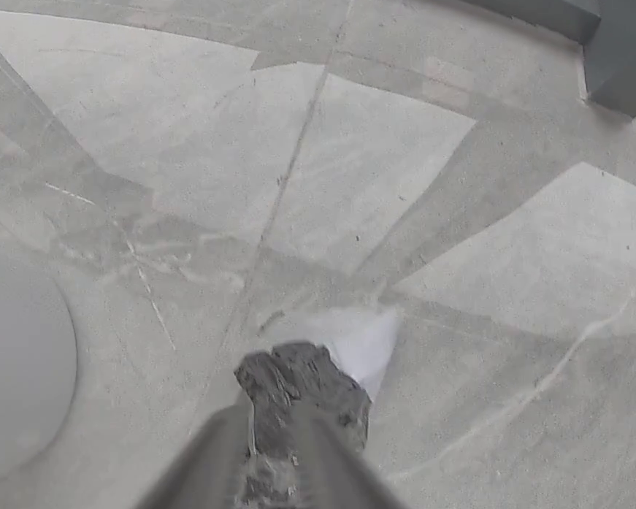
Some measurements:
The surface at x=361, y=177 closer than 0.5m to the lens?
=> Yes
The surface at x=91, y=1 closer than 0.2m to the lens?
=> No
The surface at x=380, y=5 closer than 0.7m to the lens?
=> Yes
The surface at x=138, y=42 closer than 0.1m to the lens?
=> No
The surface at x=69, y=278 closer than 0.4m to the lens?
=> Yes
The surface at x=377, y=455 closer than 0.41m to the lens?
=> Yes
